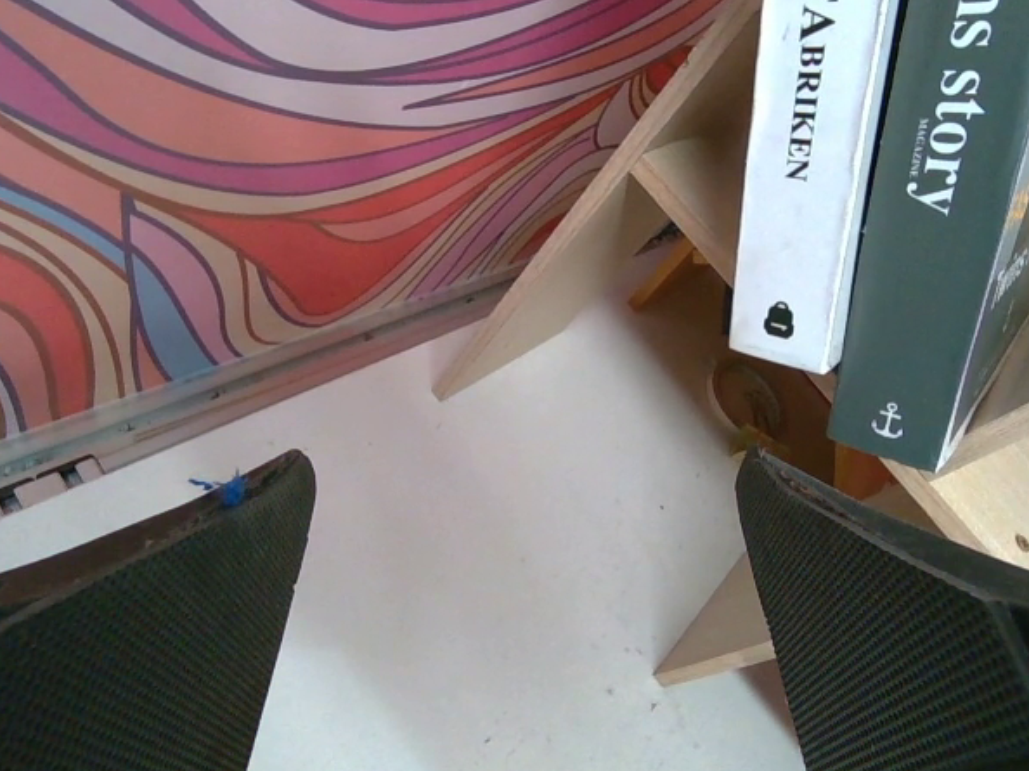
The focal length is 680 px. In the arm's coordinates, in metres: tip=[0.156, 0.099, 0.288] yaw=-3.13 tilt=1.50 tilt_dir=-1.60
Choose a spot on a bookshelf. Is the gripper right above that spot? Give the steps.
Bookshelf: pixel (1007, 498)
Spot straight below the gripper: (270, 690)
Error right in the image ≈ 0.267 m
Error up in the image ≈ 0.064 m
Image right, in the arm's axes = (cos(yaw), sin(yaw)) = (cos(-3.13), sin(-3.13)) = (-1.000, -0.012)
Image up, in the arm's axes = (-sin(yaw), cos(yaw)) = (0.012, -1.000)
Move = error right * image right + error up * image up = 0.267 * (-1.000, -0.012) + 0.064 * (0.012, -1.000) = (-0.266, -0.067) m
Goal = tip + move = (0.156, 0.099) + (-0.266, -0.067) = (-0.110, 0.032) m
Length of the move = sqrt((-0.266)^2 + (-0.067)^2) = 0.274 m
Lined up (within 0.02 m)? 0.274 >= 0.02, so no
